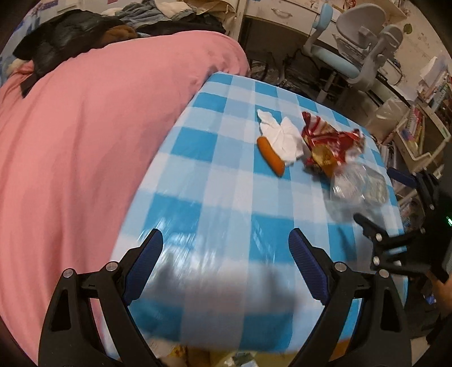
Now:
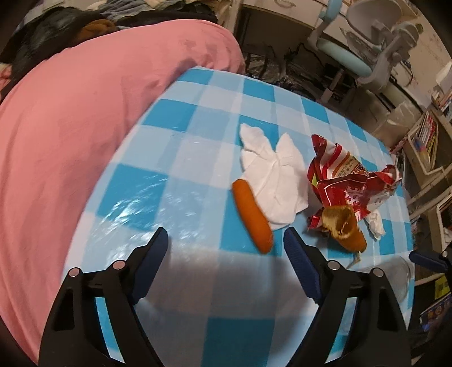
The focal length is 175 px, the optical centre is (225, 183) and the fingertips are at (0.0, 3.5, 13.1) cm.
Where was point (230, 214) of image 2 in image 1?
[257, 157]
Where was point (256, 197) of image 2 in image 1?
[271, 146]
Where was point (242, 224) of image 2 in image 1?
[264, 159]
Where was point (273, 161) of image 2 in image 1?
[280, 129]
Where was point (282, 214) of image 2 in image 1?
[288, 156]
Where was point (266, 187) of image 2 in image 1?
[276, 142]
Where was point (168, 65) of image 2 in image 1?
[201, 69]
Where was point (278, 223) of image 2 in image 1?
[286, 161]
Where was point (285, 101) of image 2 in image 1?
[285, 97]
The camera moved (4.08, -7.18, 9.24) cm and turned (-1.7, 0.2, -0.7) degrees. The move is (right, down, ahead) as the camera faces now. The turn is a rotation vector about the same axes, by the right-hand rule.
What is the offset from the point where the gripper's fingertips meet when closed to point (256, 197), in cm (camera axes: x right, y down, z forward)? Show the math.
Match in image 1: (271, 146)
Lens distortion: small
With the camera's turn undone = (271, 146) rotated by (1.7, -0.2, 0.7) degrees = (271, 141)
Shift in y = 141 - 197 = -56 px
Pixels from centre = 141 - 183 = -42 px
Depth = (focal length * move down - pixels from centre * move ahead) / shift = (175 * (-7.18) - (-42) * 9.24) / (-56) = (-1256.5 - (-388.08)) / (-56) = -868.42 / (-56) = 15.5 cm
Right of the camera = (x - centre x) * depth / focal length = (256 - 225) * 15.5 / 175 = 2.7 cm
Down from the camera = (y - centre y) * depth / focal length = (197 - 183) * 15.5 / 175 = 1.2 cm
Offset = (right, down, depth) - fingertips = (2.7, 1.2, 15.5) - (0.0, 3.5, 13.1) = (2.7, -2.3, 2.4) cm
Between the fingers? no
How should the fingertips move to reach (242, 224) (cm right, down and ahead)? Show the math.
Match in image 1: (264, 159)
Lens distortion: small
With the camera's turn undone = (264, 159) rotated by (1.7, -0.2, 0.7) degrees = (264, 154)
Shift in y = 154 - 224 = -70 px
Pixels from centre = 154 - 183 = -29 px
Depth = (focal length * move down - pixels from centre * move ahead) / shift = (175 * (-7.18) - (-29) * 9.24) / (-70) = (-1256.5 - (-267.96)) / (-70) = -988.54 / (-70) = 14.1 cm
Right of the camera = (x - centre x) * depth / focal length = (242 - 225) * 14.1 / 175 = 1.4 cm
Down from the camera = (y - centre y) * depth / focal length = (224 - 183) * 14.1 / 175 = 3.3 cm
Offset = (right, down, depth) - fingertips = (1.4, 3.3, 14.1) - (0.0, 3.5, 13.1) = (1.4, -0.2, 1.0) cm
Between the fingers? maybe
